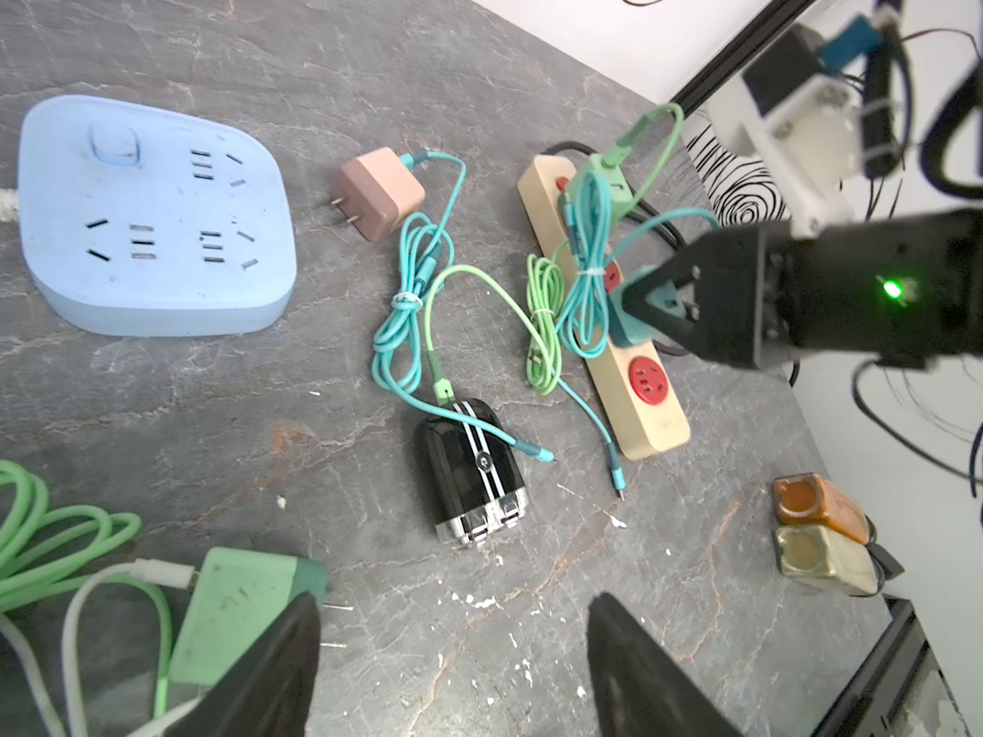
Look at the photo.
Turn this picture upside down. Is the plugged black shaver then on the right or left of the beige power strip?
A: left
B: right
B
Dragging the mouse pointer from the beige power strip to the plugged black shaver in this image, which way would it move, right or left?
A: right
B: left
B
